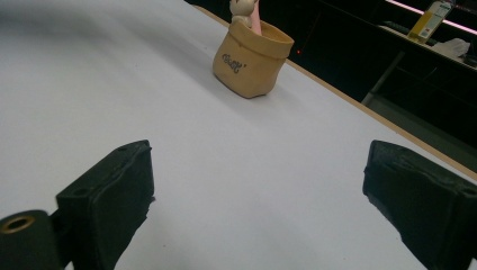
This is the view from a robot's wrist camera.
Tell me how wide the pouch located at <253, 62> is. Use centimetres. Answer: It's about 7.6cm across.
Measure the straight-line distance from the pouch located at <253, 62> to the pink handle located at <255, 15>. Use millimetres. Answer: roughly 60mm
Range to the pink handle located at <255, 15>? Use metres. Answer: Looks like 0.286m.
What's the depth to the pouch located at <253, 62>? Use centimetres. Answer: Close to 27.6cm.
